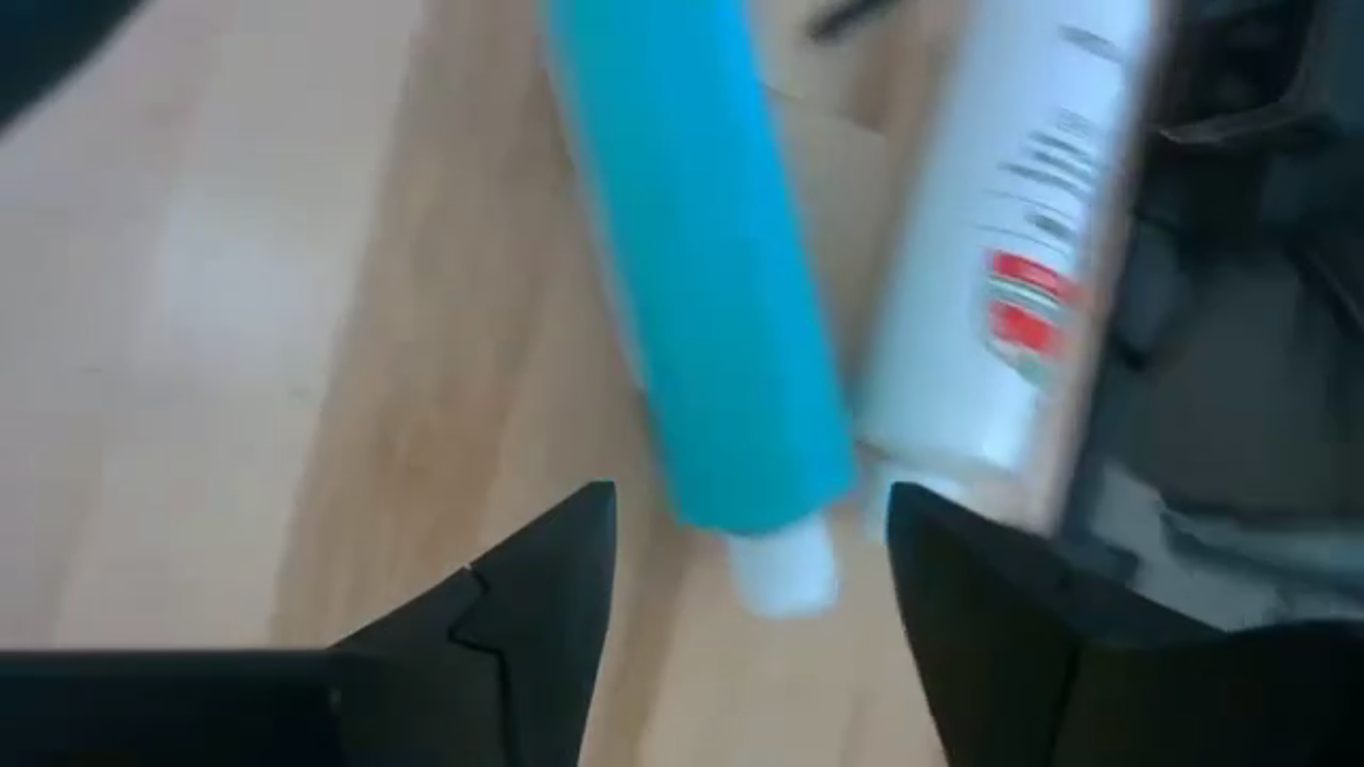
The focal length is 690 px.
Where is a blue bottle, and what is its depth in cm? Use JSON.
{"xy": [651, 56], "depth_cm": 14.7}
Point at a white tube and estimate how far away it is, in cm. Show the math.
Pixel: (1034, 116)
Endpoints: (902, 234), (1075, 288)
Apparent size = √((1075 - 902)² + (288 - 234)²) = 181 px
Real size ≈ 4.7 cm
Depth = focal length · real size / apparent size = 690 · 4.7 / 181 = 17.9 cm
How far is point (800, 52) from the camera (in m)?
0.205
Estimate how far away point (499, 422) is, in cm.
18.6
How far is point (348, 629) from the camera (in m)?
0.178
